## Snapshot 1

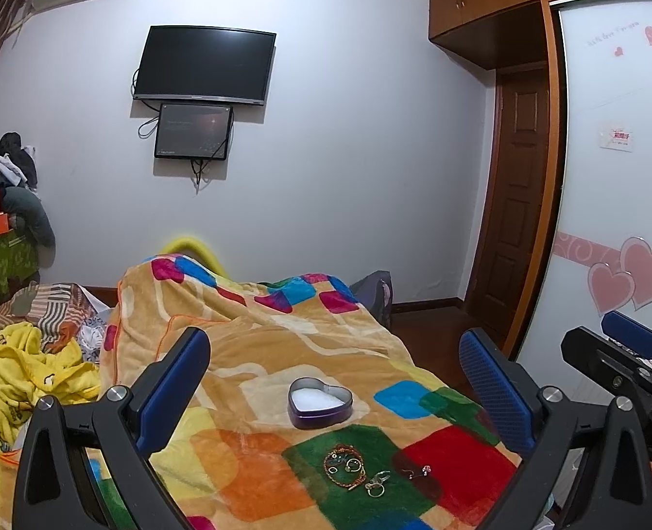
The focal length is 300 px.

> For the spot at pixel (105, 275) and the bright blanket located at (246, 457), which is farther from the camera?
the spot at pixel (105, 275)
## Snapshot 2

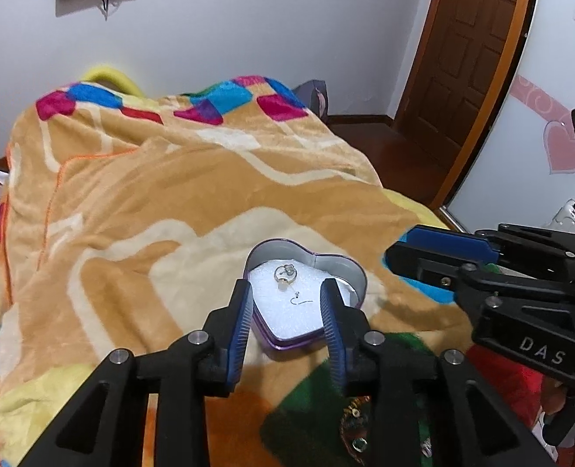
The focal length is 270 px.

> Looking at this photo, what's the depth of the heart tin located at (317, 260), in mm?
233 mm
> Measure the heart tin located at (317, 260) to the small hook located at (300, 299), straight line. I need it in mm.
40 mm
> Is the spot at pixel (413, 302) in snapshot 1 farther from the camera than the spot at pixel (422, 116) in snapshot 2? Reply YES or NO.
YES
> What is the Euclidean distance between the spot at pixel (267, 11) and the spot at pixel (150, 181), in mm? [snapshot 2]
1325 mm
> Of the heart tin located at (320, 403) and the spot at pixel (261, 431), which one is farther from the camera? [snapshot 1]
the heart tin located at (320, 403)
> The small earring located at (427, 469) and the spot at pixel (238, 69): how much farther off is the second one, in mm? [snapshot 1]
949 mm
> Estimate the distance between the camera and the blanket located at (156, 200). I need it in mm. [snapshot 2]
256 mm
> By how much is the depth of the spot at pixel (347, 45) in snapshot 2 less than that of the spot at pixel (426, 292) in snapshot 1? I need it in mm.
859 mm
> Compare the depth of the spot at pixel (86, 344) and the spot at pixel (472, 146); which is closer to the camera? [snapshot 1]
the spot at pixel (86, 344)
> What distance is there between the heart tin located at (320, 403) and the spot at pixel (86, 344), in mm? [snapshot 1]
634 mm
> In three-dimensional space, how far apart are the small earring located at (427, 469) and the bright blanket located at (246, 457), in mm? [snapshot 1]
226 mm
